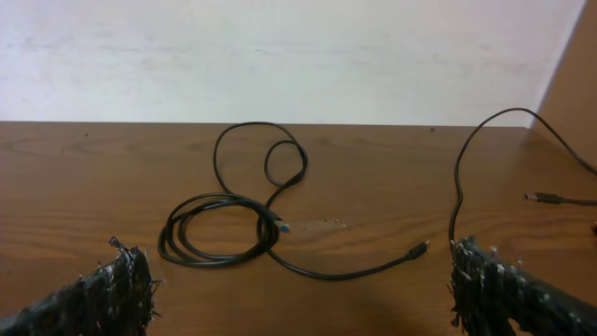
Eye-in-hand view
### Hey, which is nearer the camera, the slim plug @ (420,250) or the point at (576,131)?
The slim plug @ (420,250).

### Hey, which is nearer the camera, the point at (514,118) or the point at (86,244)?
The point at (86,244).

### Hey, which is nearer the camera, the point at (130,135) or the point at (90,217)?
The point at (90,217).

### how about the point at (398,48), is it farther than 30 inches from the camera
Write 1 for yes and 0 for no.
0

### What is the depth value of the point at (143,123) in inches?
23 inches.

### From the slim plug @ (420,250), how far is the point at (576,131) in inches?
19 inches.

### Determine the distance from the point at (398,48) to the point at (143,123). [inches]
20 inches.

